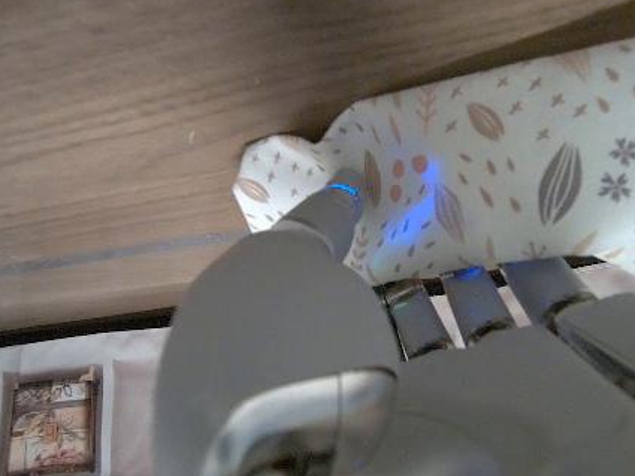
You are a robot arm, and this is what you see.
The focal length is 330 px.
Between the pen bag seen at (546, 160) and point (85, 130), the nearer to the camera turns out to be the pen bag seen at (546, 160).
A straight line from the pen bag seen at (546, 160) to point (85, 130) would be 7 inches long.
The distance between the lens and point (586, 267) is 13 inches.
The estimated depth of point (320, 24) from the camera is 4 inches.
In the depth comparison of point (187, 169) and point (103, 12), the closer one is point (103, 12).
